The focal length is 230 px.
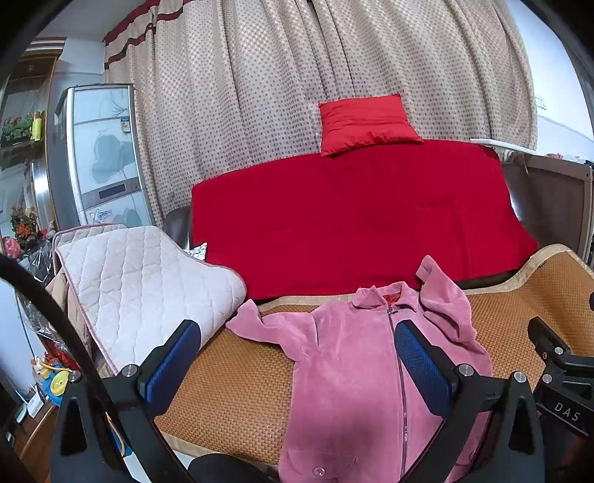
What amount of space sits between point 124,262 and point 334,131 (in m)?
0.966

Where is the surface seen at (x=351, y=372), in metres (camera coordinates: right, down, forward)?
(0.112, 0.238, 0.406)

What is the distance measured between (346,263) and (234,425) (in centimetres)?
61.1

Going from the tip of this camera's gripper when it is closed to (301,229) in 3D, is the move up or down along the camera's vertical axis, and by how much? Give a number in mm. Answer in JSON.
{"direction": "up", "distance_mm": 128}

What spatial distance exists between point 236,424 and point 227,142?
1.237m

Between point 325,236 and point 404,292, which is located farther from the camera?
point 325,236

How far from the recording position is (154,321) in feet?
1.635

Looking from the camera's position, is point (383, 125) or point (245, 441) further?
point (383, 125)

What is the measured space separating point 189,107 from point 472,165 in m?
1.462

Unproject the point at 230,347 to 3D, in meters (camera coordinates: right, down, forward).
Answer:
(-0.166, 0.237, 0.527)

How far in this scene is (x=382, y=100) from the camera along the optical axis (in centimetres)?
79.4

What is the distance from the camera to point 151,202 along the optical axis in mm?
1177

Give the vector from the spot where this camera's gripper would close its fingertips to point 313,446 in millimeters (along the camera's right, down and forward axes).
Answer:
(31, 291, 153)

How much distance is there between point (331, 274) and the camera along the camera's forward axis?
78.8 cm

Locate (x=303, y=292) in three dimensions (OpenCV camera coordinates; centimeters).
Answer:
(2.8, 13.6, 79.7)

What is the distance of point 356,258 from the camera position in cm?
77.2

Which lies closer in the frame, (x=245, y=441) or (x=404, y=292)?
(x=245, y=441)

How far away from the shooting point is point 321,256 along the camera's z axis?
807 millimetres

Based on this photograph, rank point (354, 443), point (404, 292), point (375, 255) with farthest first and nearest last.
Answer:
point (375, 255)
point (404, 292)
point (354, 443)

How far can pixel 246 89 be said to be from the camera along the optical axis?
0.961 metres

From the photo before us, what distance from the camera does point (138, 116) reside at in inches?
40.54

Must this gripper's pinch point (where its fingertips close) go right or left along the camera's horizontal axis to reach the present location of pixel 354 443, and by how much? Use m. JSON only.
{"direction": "right", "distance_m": 0.099}

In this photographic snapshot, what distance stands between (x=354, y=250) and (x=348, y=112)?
64.8 centimetres

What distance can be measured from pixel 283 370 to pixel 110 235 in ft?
2.521

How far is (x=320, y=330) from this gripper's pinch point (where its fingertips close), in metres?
0.429

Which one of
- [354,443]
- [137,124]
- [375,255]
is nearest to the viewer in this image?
[354,443]

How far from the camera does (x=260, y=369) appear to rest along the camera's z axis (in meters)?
0.452
